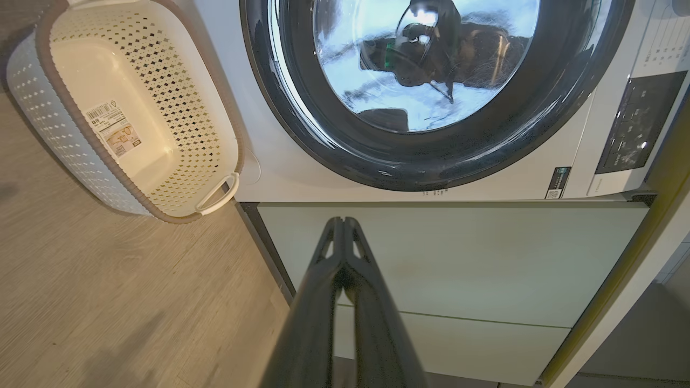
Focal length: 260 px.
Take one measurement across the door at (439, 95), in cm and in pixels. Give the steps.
Physical size ≈ 46.3 cm
Edge pixels: (264, 95), (589, 95)
Apparent size = 589 - 264 = 325 px
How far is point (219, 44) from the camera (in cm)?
44.2
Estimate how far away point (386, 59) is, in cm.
40.5
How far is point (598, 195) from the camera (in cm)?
43.4
